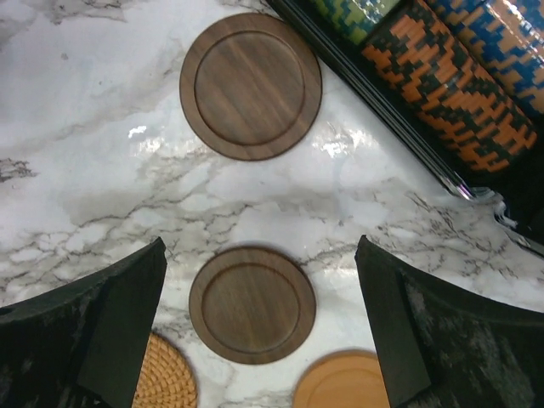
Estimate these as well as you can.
How far must I push the gripper forward so the fingertips line up with the dark brown wooden coaster at 250,81 (metres)? Round it. Tell me briefly.
Answer:
Something like 0.11 m.
fingertips—the tan woven coaster at 167,386 distance (metres)? Round it. Tell me briefly.
Answer:
It's 0.17 m.
